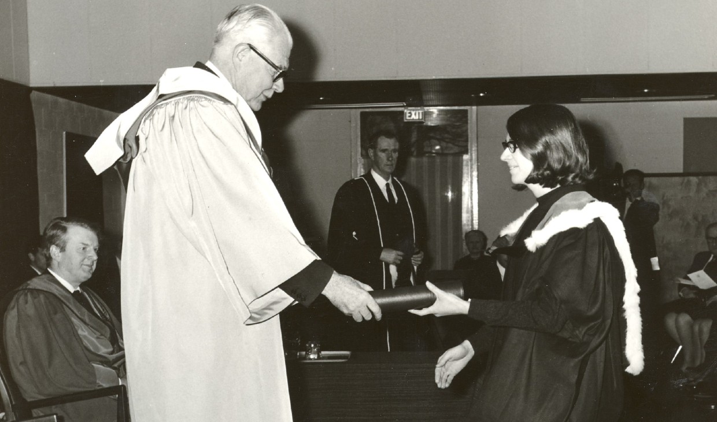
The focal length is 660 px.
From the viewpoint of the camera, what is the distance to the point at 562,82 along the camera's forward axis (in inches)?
209

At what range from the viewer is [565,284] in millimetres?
1802

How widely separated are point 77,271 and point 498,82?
358cm

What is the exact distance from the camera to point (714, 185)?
6.57 m

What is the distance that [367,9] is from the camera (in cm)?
492

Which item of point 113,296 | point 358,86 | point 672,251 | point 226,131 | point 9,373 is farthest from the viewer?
point 672,251

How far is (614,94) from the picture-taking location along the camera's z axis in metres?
6.27

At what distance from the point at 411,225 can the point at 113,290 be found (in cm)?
212

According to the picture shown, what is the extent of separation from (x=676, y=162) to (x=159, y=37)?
524cm

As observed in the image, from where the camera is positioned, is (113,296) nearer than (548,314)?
No

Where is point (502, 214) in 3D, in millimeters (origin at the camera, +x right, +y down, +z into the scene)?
(1564, 35, 7152)

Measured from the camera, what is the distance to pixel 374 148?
473cm

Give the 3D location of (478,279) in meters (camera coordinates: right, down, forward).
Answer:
(1.13, 0.65, 6.19)

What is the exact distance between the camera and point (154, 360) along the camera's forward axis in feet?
5.18

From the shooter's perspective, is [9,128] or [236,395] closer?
[236,395]

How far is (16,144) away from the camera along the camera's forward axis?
4.71 m

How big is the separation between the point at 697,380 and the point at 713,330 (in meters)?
0.44

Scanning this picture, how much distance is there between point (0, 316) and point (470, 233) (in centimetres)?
481

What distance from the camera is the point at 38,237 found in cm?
493

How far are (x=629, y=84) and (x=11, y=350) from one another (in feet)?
16.2

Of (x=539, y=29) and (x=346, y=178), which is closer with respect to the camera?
(x=539, y=29)

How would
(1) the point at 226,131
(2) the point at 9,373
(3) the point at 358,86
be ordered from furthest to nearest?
(3) the point at 358,86, (2) the point at 9,373, (1) the point at 226,131

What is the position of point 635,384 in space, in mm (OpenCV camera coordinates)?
(2160, 1349, 5121)
